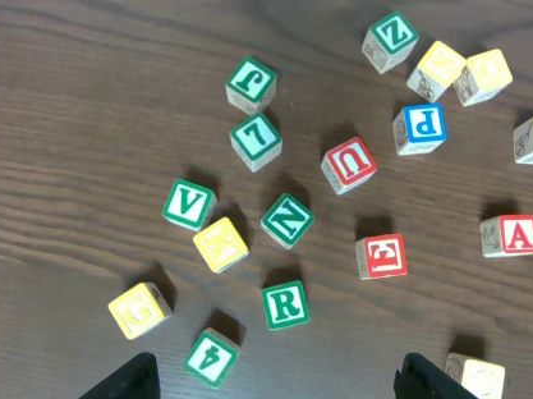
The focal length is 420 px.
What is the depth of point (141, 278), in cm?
32.6
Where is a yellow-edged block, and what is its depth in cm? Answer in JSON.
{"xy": [219, 243], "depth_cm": 30.1}
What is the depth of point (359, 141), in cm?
31.5
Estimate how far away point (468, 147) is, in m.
0.349
